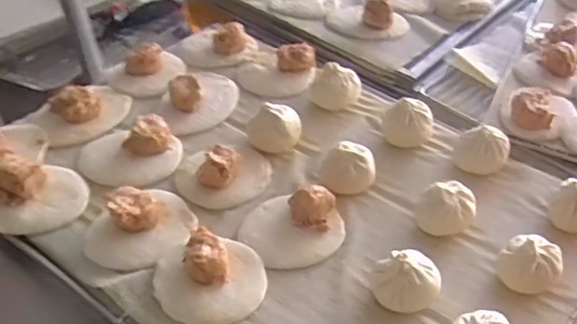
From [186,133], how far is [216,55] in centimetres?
15.7

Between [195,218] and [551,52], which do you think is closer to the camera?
[195,218]

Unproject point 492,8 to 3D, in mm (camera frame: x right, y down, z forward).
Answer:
(307, -230, 910)

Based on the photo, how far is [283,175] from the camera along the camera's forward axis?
65.1 cm

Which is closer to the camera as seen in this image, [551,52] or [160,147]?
[160,147]

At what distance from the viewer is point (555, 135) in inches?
25.91

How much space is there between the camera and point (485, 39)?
846 millimetres

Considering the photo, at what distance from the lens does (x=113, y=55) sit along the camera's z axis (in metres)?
1.996

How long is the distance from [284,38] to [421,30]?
191 mm

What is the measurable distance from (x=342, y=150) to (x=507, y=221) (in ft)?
0.580

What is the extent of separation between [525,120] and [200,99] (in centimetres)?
36.4

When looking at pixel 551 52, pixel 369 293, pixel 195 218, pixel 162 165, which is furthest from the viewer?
pixel 551 52

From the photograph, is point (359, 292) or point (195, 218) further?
point (195, 218)

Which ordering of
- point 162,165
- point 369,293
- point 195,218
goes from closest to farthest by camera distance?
point 369,293 → point 195,218 → point 162,165

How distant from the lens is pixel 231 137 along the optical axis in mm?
716

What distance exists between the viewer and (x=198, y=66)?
0.816m

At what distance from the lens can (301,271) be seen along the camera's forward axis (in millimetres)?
544

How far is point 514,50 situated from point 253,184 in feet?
1.385

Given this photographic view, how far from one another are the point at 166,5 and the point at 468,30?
1.370 metres

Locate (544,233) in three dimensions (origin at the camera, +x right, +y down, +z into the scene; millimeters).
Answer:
(249, 68, 565)

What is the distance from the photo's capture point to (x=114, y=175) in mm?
657

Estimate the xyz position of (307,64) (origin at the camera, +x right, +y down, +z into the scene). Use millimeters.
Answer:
(28, -117, 778)

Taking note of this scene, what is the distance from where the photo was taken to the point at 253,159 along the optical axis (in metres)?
0.671
